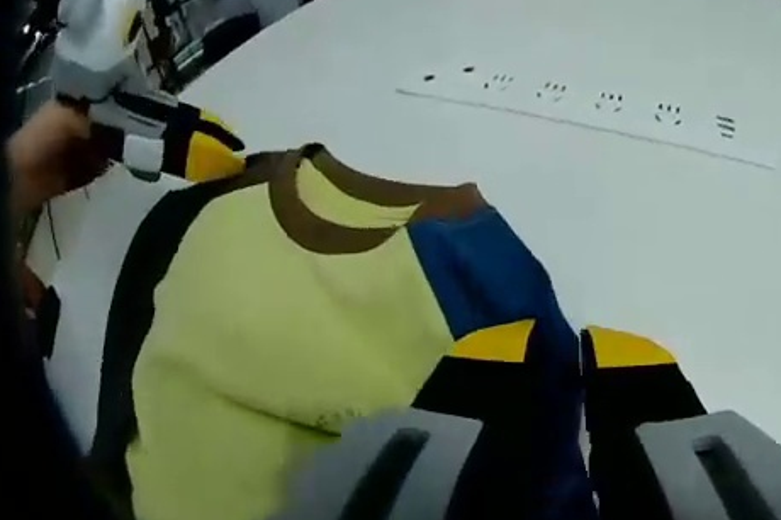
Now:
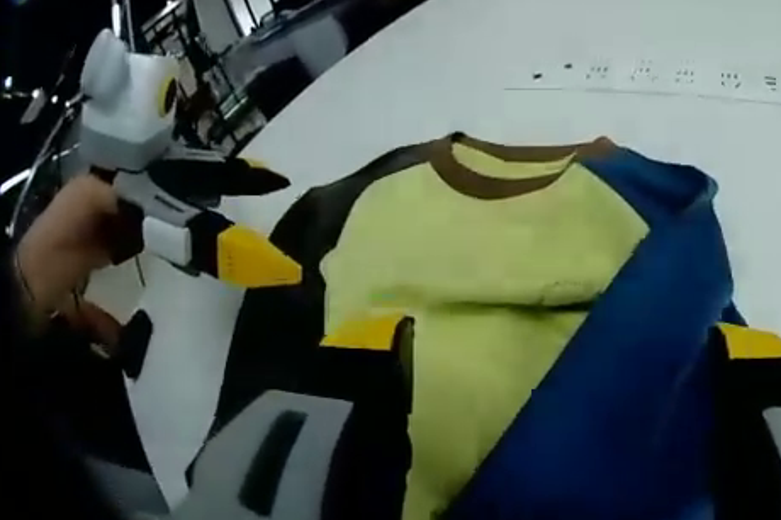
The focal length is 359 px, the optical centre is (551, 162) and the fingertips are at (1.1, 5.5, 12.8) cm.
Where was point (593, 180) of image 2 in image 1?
[410, 255]
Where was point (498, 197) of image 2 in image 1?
[317, 251]
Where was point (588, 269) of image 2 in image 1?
[376, 391]
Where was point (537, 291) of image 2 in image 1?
[312, 410]
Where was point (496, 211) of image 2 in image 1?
[309, 271]
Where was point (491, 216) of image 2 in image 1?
[303, 277]
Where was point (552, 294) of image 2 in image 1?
[335, 419]
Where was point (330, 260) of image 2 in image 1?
[160, 289]
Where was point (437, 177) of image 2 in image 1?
[269, 206]
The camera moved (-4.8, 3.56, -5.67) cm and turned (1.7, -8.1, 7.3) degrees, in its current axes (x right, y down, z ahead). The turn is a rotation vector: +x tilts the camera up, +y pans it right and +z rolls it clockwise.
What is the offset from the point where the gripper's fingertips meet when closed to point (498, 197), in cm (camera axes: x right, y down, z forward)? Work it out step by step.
Same point in image 1: (317, 251)
Lens distortion: too large to triangulate
Depth by eye ≈ 22.5 cm
Right of the camera = (x − centre x) × depth / focal length = (498 − 551) × 22.5 / 359 = -3.3 cm
Down from the camera = (y − centre y) × depth / focal length = (197 − 162) × 22.5 / 359 = 2.2 cm
Offset = (right, down, depth) − fingertips = (-3.3, 2.2, 22.5) − (1.1, 5.5, 12.8) = (-4.4, -3.3, 9.7) cm
Between the fingers? no
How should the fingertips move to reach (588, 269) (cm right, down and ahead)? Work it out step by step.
Same point in image 1: (376, 391)
Lens distortion: too large to triangulate
Depth by eye ≈ 16.4 cm
Right of the camera = (x − centre x) × depth / focal length = (588 − 551) × 16.4 / 359 = 1.7 cm
Down from the camera = (y − centre y) × depth / focal length = (269 − 162) × 16.4 / 359 = 4.9 cm
Offset = (right, down, depth) − fingertips = (1.7, 4.9, 16.4) − (1.1, 5.5, 12.8) = (0.6, -0.6, 3.6) cm
Between the fingers? no
